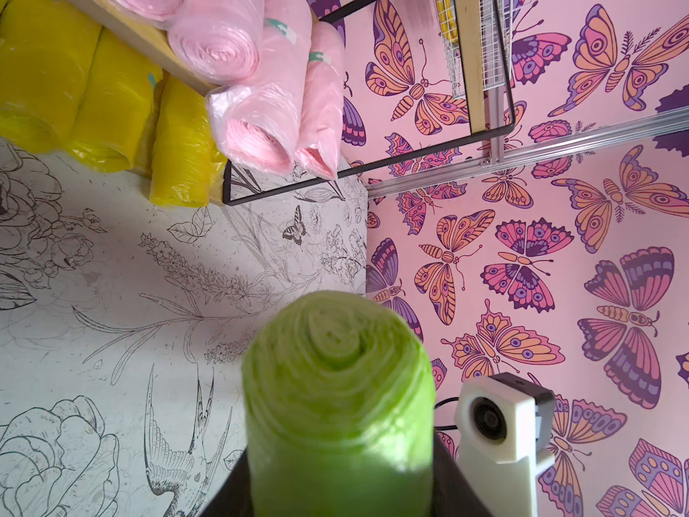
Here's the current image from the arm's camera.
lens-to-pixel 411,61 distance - 61.4 cm.
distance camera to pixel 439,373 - 76.3 cm.
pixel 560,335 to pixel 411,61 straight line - 66.7 cm.
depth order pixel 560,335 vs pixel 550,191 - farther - Pixel 550,191.
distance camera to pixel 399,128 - 78.0 cm.
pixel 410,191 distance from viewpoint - 97.6 cm.
